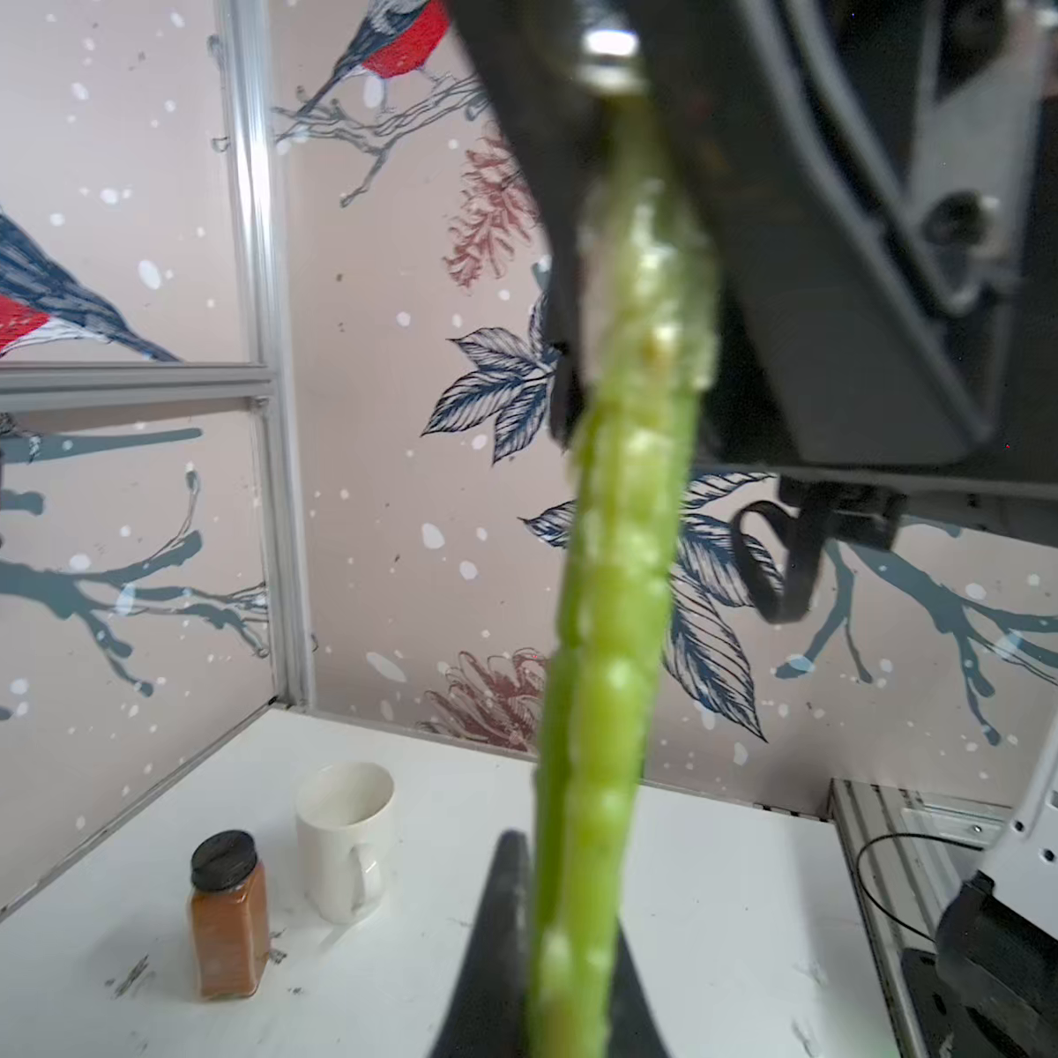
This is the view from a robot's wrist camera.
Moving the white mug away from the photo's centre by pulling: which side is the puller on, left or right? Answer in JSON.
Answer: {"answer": "left"}
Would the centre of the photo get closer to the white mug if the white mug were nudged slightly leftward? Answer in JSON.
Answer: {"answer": "no"}
